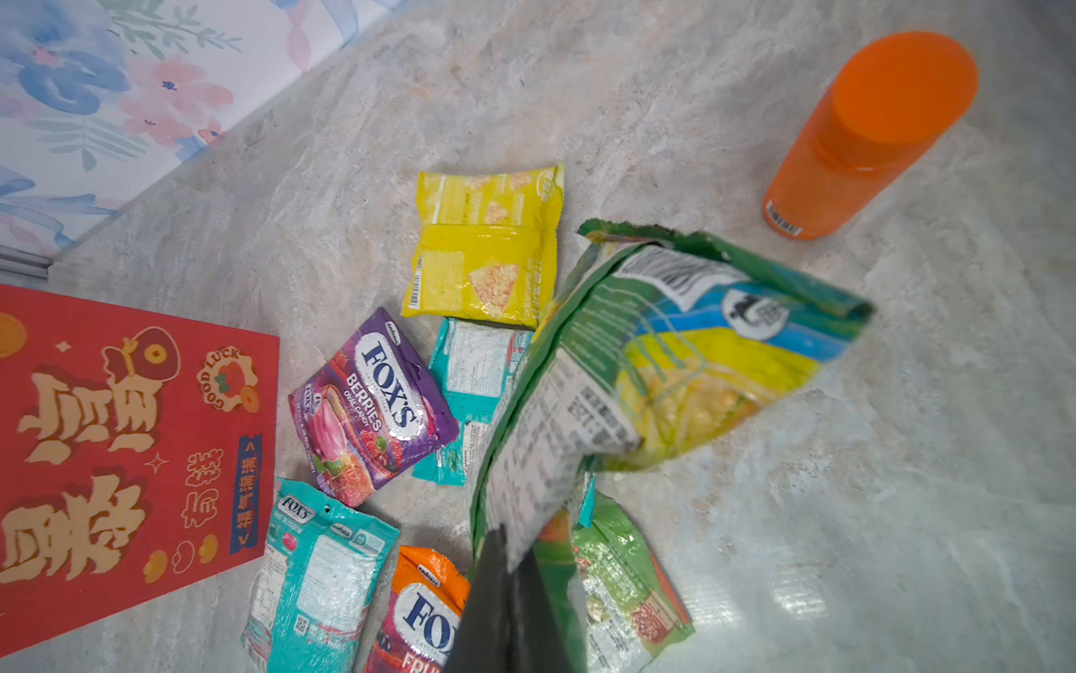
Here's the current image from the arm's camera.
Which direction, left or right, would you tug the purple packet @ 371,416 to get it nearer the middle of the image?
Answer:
right
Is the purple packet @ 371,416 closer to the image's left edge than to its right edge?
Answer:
yes
